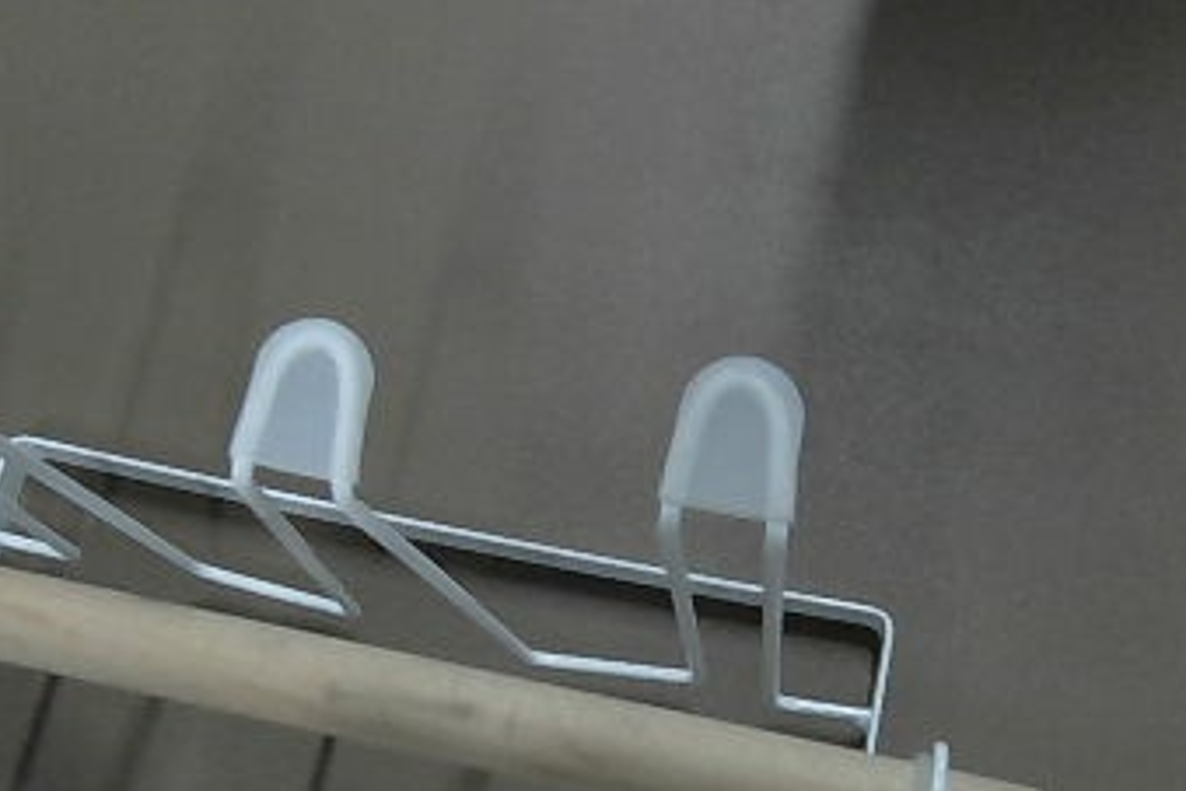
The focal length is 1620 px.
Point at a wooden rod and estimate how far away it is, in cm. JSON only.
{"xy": [78, 631], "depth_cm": 22.9}
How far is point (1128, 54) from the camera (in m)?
0.430
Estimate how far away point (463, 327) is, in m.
0.424
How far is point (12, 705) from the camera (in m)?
0.408
